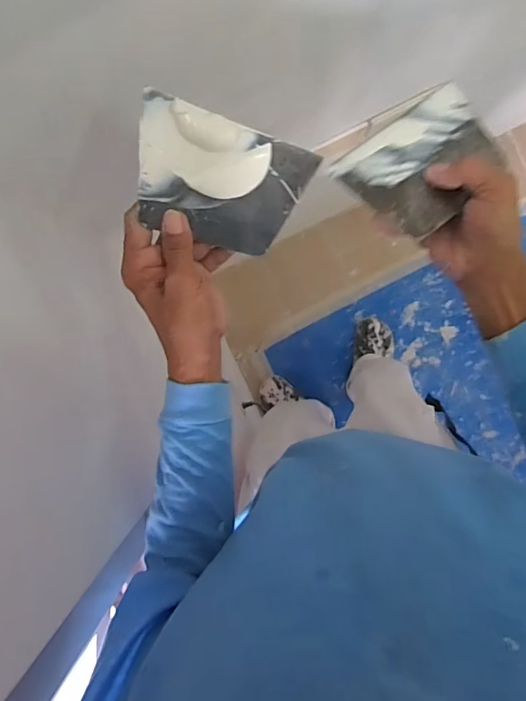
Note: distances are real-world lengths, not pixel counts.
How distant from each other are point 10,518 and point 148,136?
0.28 meters

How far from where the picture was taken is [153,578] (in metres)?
0.41

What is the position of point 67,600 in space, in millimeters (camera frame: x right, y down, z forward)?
(-143, 183, 348)

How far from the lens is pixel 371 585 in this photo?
10.64 inches

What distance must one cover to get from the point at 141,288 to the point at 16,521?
0.624ft

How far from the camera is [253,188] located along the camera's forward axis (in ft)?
1.28

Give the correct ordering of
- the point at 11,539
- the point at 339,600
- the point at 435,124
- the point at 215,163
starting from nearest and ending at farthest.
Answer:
the point at 339,600, the point at 11,539, the point at 215,163, the point at 435,124

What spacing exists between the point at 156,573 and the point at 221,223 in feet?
1.01

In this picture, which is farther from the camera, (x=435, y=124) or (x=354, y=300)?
(x=354, y=300)

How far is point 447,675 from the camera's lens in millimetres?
208

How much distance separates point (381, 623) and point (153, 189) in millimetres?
326

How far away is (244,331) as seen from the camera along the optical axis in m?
1.50

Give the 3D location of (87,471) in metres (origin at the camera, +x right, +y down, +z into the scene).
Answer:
(-0.147, 0.101, 0.397)

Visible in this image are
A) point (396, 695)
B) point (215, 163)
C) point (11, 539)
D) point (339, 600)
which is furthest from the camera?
point (215, 163)

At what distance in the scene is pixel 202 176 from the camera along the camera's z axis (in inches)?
14.62

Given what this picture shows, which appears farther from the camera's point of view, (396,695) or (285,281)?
(285,281)

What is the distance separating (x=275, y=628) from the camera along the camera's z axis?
267mm

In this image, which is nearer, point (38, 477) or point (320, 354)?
point (38, 477)

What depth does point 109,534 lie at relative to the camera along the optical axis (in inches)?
15.56

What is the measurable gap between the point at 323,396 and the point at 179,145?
48.44 inches

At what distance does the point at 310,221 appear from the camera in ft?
4.64

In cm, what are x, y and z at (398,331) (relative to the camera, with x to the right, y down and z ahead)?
(42.5, -6.1, 149.5)

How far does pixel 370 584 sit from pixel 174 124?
12.98 inches
